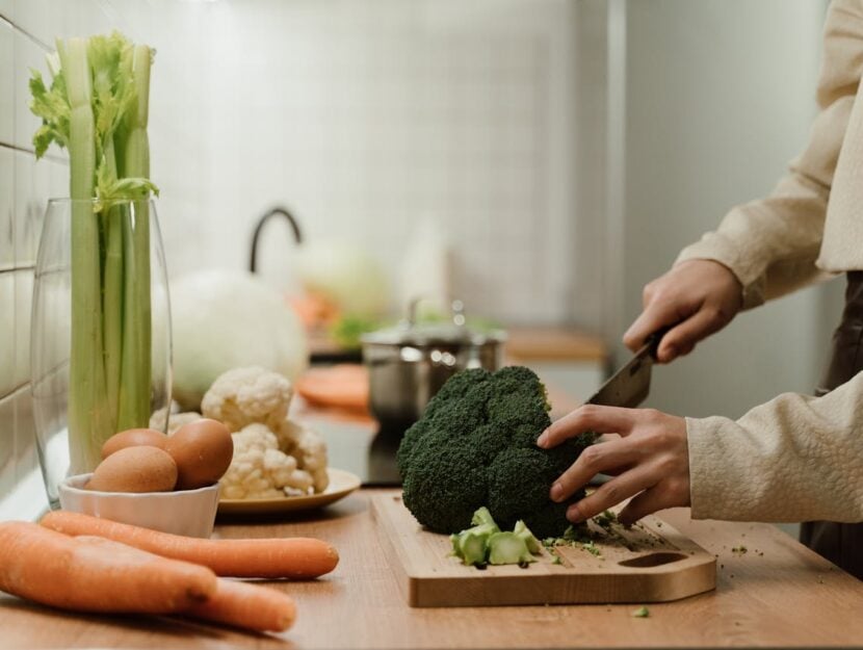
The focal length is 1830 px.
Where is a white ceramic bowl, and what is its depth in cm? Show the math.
Position in the image: (146, 508)
Edges: (60, 495), (214, 516)
Apparent span = √((214 - 60)² + (516 - 495)²) = 155 px
Actual span ≈ 11.9 cm
Depth = focal length × actual span / apparent span = 1830 × 11.9 / 155 = 140.5 cm
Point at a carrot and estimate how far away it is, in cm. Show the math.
Position in the image: (210, 550)
Edges: (42, 523), (335, 567)
Apparent span = √((335 - 42)² + (567 - 523)²) = 296 px
Actual span ≈ 22.4 cm
Depth = focal length × actual span / apparent span = 1830 × 22.4 / 296 = 138.5 cm
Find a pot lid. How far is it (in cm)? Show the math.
Position in the image: (436, 332)
Edges: (360, 337), (502, 330)
Apparent span = √((502 - 360)² + (337 - 330)²) = 142 px
Actual span ≈ 16.9 cm
Depth = focal length × actual span / apparent span = 1830 × 16.9 / 142 = 217.8 cm
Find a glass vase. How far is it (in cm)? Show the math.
Position in the image: (97, 332)
Edges: (57, 507), (111, 203)
Apparent span = √((111 - 57)² + (507 - 203)²) = 309 px
Actual span ≈ 25.8 cm
Depth = focal length × actual span / apparent span = 1830 × 25.8 / 309 = 152.8 cm
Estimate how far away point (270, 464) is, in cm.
164.7
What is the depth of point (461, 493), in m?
1.478
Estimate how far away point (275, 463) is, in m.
1.647
